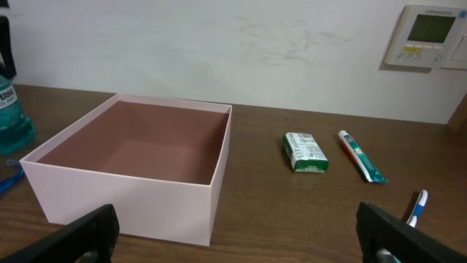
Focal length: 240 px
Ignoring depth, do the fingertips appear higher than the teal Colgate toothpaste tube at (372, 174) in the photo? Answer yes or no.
no
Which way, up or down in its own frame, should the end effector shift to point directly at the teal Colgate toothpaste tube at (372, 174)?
down
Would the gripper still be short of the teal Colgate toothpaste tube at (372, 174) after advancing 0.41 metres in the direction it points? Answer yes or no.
no
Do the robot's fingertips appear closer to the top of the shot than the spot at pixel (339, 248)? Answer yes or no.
yes
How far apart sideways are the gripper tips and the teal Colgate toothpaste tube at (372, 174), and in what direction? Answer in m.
0.231 to the right
